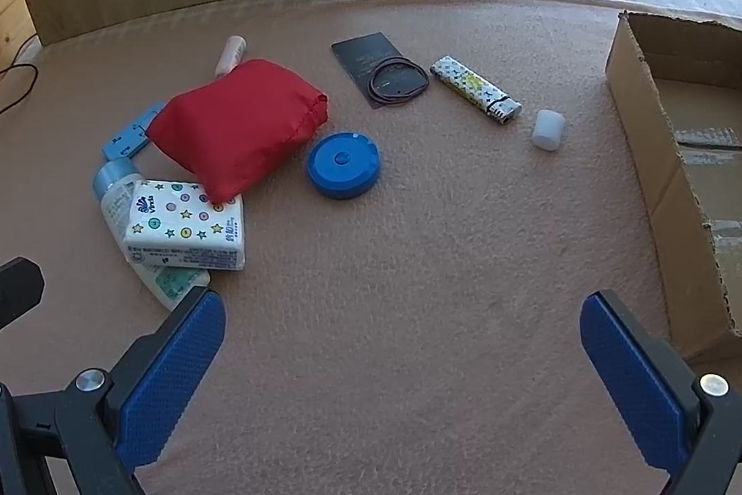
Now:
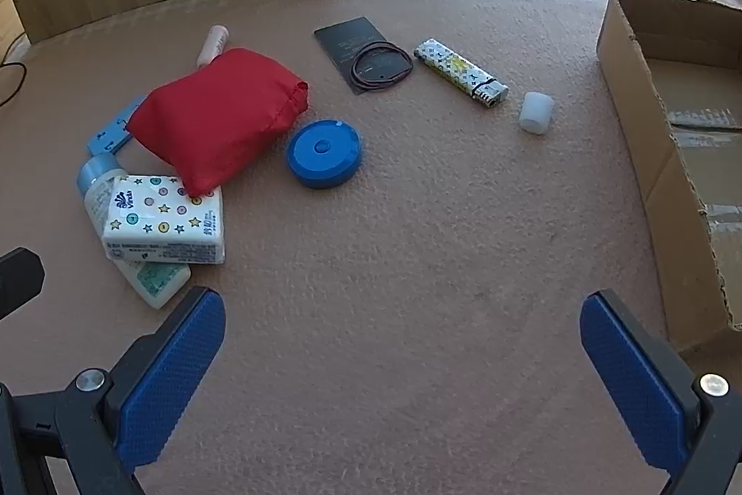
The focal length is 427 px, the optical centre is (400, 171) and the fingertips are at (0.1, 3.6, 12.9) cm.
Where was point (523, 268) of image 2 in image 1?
[535, 279]
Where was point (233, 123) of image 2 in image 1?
[254, 132]
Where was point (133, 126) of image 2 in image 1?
[153, 132]
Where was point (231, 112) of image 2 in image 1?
[252, 121]
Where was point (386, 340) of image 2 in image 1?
[403, 345]
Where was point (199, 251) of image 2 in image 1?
[220, 257]
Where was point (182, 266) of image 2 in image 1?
[201, 271]
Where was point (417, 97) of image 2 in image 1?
[433, 113]
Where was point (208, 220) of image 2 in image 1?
[230, 226]
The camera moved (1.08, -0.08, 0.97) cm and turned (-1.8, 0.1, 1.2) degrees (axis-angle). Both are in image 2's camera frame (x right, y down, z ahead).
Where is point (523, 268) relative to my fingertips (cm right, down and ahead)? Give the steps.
Match in image 1: (535, 279)
Lens distortion: too large to triangulate
Estimated depth: about 22.8 cm
Right of the camera: about 6.9 cm
Down from the camera: about 5.5 cm
Offset = (right, down, depth) - fingertips = (6.9, 5.5, 22.8) - (0.1, 3.6, 12.9) = (6.8, 1.9, 9.9) cm
Between the fingers? no
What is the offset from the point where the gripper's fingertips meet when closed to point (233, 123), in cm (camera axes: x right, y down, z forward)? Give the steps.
Match in image 1: (254, 132)
Lens distortion: too large to triangulate
Estimated depth: about 25.9 cm
Right of the camera: about -10.8 cm
Down from the camera: about -3.1 cm
Offset = (right, down, depth) - fingertips = (-10.8, -3.1, 25.9) - (0.1, 3.6, 12.9) = (-10.9, -6.7, 13.0) cm
Between the fingers? no
